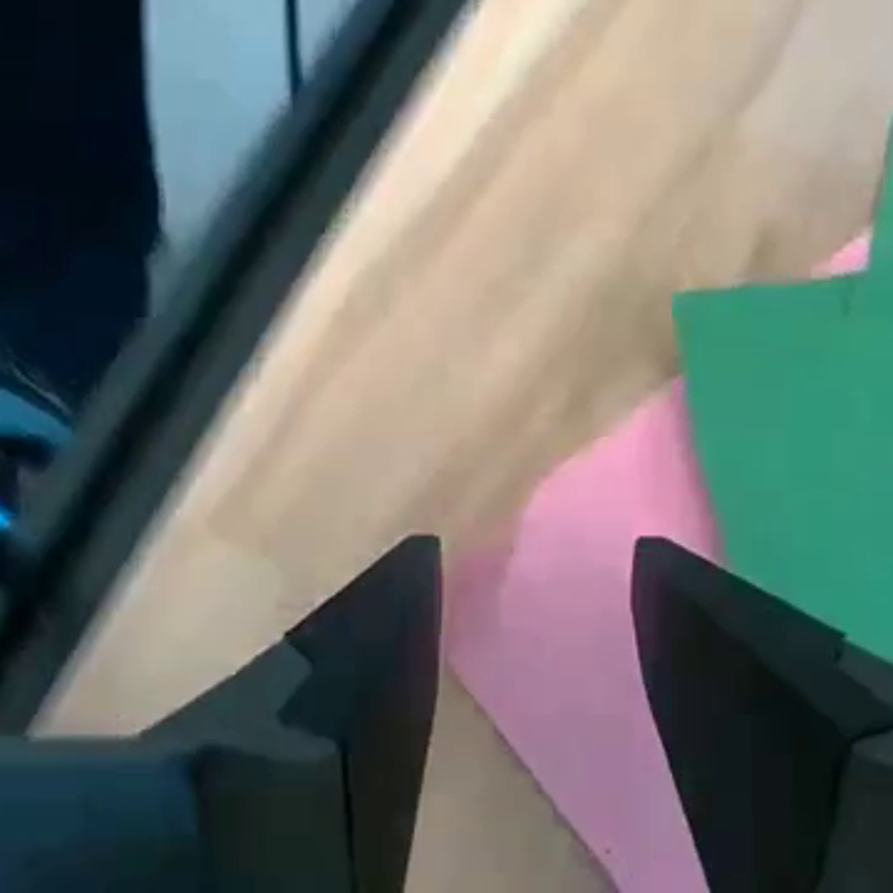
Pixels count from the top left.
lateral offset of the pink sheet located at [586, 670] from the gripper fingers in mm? 6 mm to the right
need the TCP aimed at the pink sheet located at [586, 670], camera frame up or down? Down
